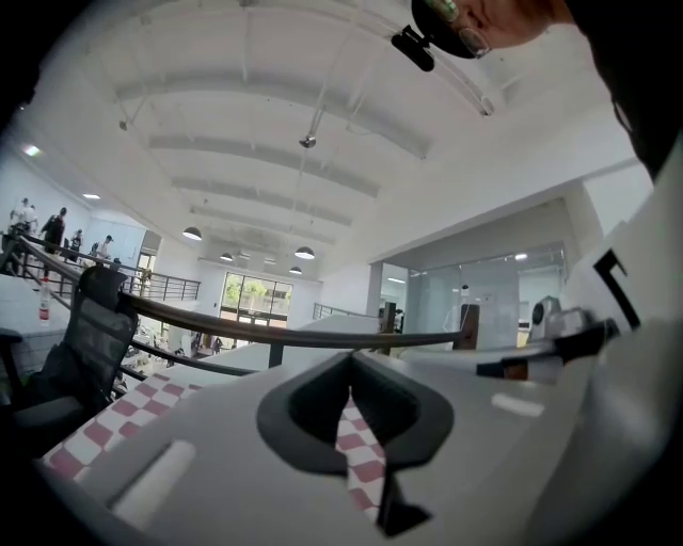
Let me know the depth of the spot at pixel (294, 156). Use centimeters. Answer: 259.8 centimeters
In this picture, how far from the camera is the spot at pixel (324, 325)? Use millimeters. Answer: 2221 millimeters
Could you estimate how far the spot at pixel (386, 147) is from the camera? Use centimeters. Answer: 216.8 centimeters
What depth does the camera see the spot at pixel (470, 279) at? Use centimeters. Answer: 308.4 centimeters
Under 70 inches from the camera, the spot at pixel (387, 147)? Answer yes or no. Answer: No
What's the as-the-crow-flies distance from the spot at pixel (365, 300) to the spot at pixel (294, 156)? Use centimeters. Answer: 336.4 centimeters
